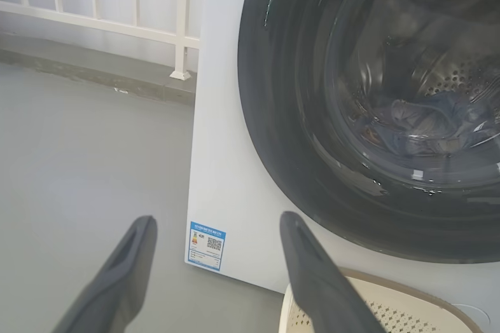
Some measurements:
the small blue label sticker at pixel (207, 244) est. width (cm): 7
estimated depth of the small blue label sticker at pixel (207, 244) (cm): 57
the white railing at pixel (76, 20) camera depth (cm): 123
